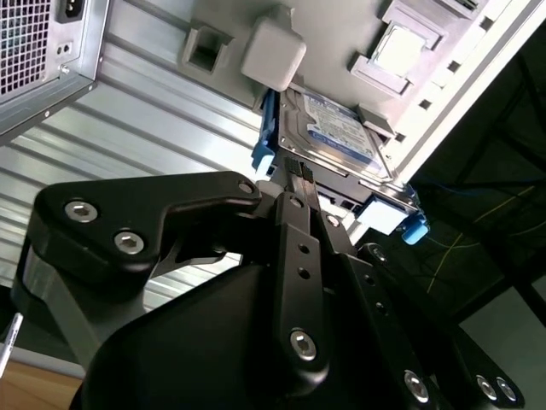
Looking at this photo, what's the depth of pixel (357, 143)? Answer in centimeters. 25.4 cm
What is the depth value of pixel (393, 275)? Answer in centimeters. 11.0 cm
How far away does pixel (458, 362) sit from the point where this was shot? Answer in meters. 0.085 m
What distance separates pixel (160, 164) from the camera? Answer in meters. 0.377 m
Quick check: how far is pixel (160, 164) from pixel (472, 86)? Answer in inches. 12.9 in
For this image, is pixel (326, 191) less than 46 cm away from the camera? Yes
